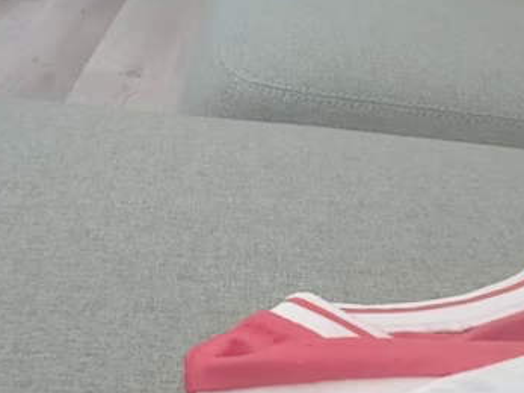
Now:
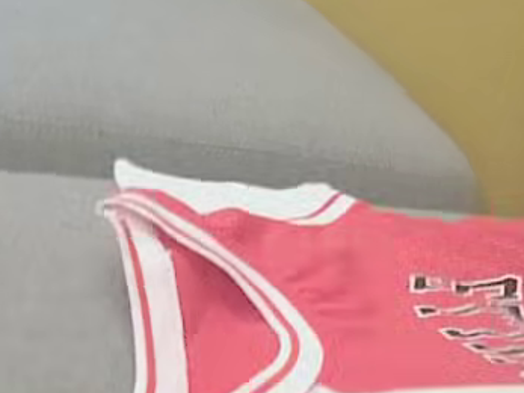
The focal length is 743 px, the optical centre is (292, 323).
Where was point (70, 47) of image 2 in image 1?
[350, 30]
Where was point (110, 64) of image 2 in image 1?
[386, 44]
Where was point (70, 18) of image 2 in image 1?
[350, 8]
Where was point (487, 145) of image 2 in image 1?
out of view
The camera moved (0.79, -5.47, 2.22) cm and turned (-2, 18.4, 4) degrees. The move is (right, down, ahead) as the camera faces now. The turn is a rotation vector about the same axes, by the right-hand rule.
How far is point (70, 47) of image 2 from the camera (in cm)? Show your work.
In image 1: (350, 30)
Lens distortion: small
With the camera's turn undone = (350, 30) rotated by (2, -18.4, -4) degrees = (84, -5)
Disparity in y = -5 - 47 = -52 px
Pixels from centre = -5 - 323 = -328 px
Depth = (focal length · move down - pixels from centre · move ahead) / disparity = (743 · (-5.47) - (-328) · 2.22) / (-52) = (-4064.21 - (-728.16)) / (-52) = -3336.05 / (-52) = 64.2 cm
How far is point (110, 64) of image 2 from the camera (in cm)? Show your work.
In image 1: (386, 44)
Lens distortion: small
With the camera's turn undone = (386, 44) rotated by (2, -18.4, -4) degrees = (123, 12)
Disparity in y = 12 - 64 = -52 px
Pixels from centre = 12 - 323 = -311 px
Depth = (focal length · move down - pixels from centre · move ahead) / disparity = (743 · (-5.47) - (-311) · 2.22) / (-52) = (-4064.21 - (-690.42)) / (-52) = -3373.79 / (-52) = 64.9 cm
